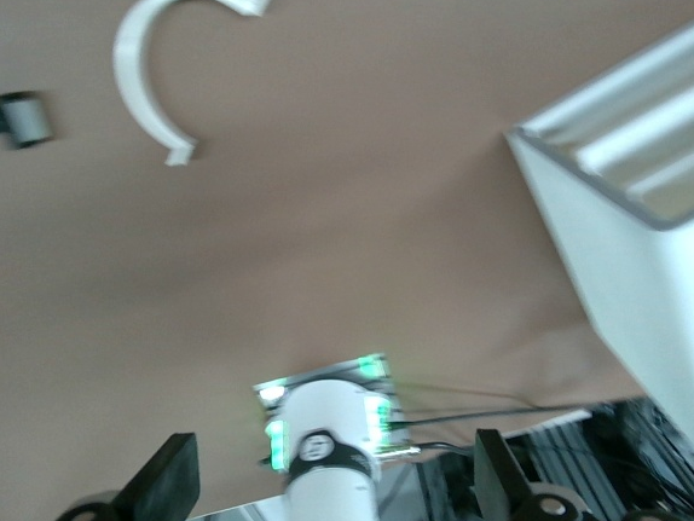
Ignoring sideways offset, the curved white plastic clip at (x=132, y=39) is ahead of the fingertips along the tool axis by 29.9 centimeters.
Relative to where the gripper currently aims, the curved white plastic clip at (x=132, y=39) lies 21.5 centimeters left and 24.9 centimeters up.
